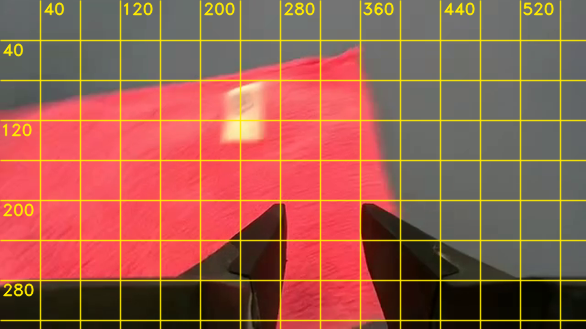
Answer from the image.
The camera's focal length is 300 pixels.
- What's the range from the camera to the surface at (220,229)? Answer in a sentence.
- The depth of the surface at (220,229) is 155 mm.
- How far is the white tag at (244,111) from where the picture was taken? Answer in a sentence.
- In this image, the depth of the white tag at (244,111) is roughly 185 mm.
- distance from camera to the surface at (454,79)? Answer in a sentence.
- In this image, the depth of the surface at (454,79) is roughly 184 mm.
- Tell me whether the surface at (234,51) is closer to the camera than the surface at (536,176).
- No
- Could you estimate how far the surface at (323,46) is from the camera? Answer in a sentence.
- The depth at the surface at (323,46) is 204 mm.
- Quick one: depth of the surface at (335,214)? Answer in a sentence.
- In camera coordinates, the surface at (335,214) has a depth of 154 mm.
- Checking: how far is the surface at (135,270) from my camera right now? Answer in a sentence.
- The estimated depth of the surface at (135,270) from the camera is 150 mm.
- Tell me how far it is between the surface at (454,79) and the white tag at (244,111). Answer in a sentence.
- The distance separating the surface at (454,79) and the white tag at (244,111) is roughly 133 mm.
